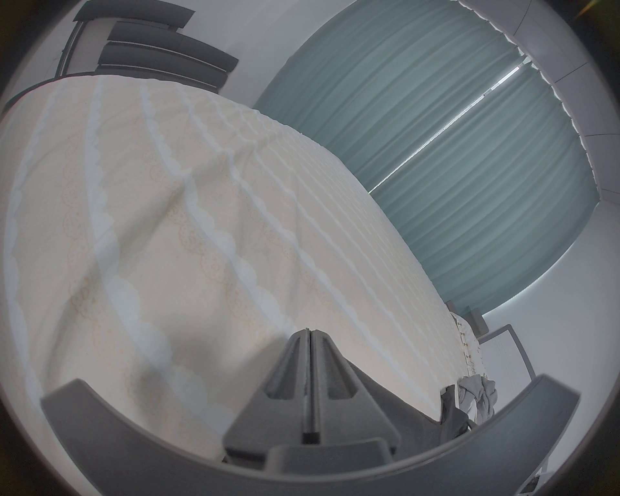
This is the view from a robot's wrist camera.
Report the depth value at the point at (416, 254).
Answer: 1296mm.
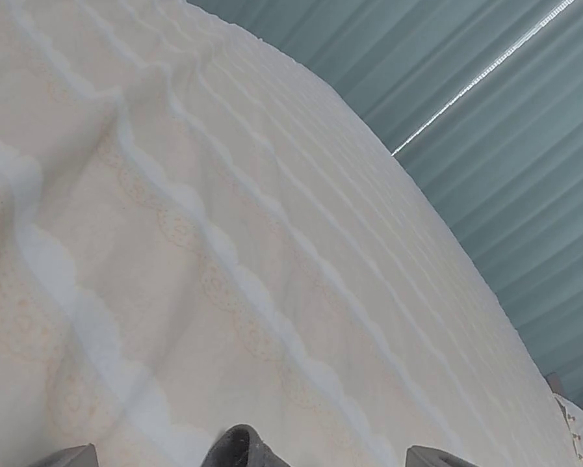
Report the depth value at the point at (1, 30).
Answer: 152mm.
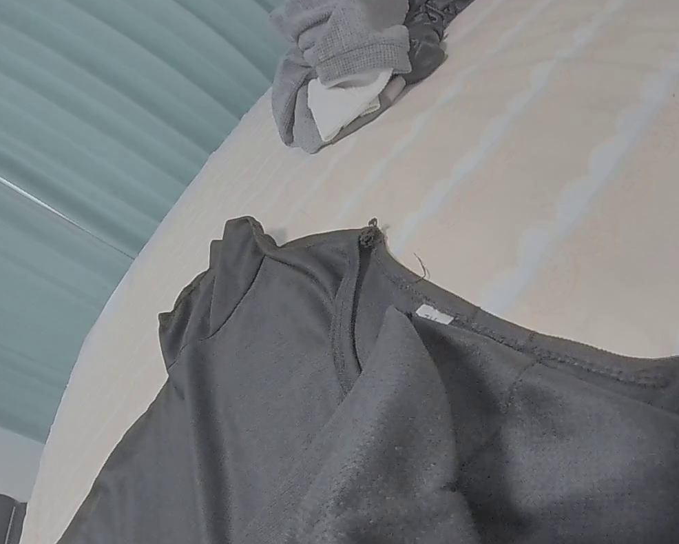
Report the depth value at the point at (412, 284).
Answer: 182mm.
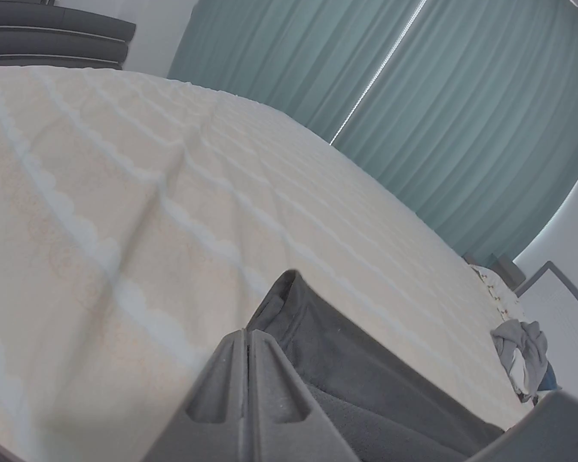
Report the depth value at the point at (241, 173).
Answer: 281mm.
